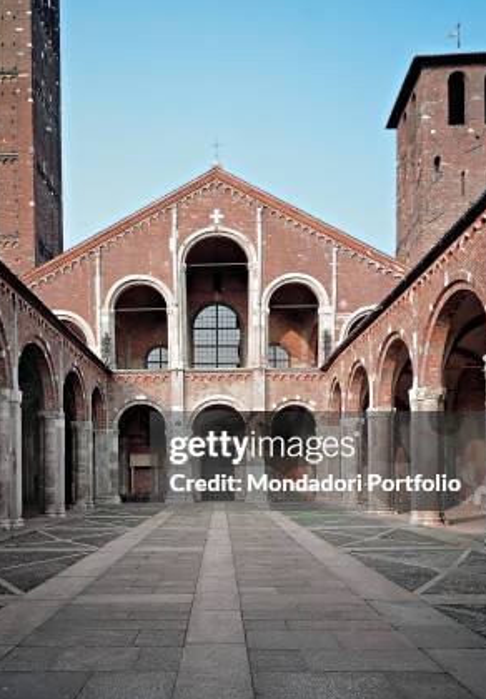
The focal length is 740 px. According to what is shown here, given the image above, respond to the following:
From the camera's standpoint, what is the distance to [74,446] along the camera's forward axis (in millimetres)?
27197

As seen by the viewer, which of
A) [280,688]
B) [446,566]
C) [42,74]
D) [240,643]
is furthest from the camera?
[42,74]

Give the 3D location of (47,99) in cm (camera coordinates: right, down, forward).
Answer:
(-1125, -1440, 4148)

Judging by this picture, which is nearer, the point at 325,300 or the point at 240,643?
the point at 240,643

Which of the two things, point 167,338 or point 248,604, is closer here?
point 248,604

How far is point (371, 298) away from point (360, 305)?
22.8 inches

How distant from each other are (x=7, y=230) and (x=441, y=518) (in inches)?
1085

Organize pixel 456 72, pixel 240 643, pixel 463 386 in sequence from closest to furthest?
pixel 240 643
pixel 463 386
pixel 456 72

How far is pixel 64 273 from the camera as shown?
3211 cm

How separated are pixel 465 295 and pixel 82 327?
19.7 metres

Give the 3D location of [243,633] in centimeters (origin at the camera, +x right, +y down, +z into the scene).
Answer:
(0, 269, 733)

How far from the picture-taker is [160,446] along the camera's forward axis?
33.7m

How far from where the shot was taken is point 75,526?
19.5 metres

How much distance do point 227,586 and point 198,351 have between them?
2547 cm

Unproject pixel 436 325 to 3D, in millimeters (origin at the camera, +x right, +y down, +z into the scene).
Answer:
(4456, -573, 17343)

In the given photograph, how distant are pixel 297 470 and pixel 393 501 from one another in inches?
452

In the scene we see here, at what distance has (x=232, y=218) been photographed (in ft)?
107

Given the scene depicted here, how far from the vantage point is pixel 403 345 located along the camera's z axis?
841 inches

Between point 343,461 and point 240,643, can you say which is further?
point 343,461

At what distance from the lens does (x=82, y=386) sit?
86.3ft

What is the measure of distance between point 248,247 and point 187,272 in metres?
4.04

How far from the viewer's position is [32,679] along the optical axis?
19.1ft

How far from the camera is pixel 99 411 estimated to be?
3060 cm
